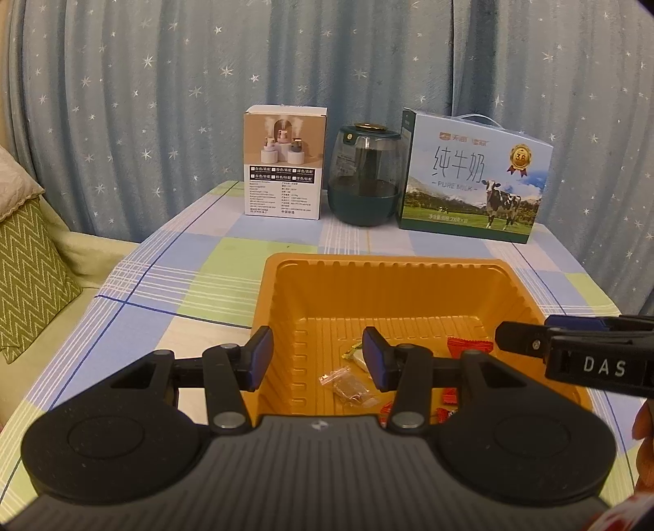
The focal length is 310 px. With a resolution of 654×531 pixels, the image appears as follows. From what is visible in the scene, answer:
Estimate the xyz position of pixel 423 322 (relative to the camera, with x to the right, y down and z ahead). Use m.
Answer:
(0.114, 0.071, 0.317)

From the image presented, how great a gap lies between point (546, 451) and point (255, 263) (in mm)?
389

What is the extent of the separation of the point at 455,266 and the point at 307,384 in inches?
7.56

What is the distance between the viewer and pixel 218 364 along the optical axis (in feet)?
0.286

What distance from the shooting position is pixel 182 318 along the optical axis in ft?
1.006

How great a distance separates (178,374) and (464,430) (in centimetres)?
8.4

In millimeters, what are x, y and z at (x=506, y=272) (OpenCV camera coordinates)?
(208, 16, 293)

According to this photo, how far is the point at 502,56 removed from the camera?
0.455 metres

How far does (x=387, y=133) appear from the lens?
1.499 ft

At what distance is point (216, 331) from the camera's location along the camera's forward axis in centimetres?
29.7

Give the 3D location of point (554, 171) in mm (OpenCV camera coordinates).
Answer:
(605, -223, 586)

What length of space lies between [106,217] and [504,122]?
119.0 centimetres

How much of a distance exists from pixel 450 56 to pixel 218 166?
0.601 m

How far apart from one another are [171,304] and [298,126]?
317 mm

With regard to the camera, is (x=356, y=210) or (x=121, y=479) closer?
(x=121, y=479)

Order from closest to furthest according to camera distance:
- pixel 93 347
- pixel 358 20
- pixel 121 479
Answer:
1. pixel 121 479
2. pixel 93 347
3. pixel 358 20

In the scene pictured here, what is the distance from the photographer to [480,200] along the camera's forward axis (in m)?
0.471

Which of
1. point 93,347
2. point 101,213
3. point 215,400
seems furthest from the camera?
point 101,213

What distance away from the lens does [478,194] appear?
1.526ft

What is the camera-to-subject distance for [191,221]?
1.625ft

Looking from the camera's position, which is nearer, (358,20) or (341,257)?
(341,257)

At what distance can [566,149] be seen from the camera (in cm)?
55.1
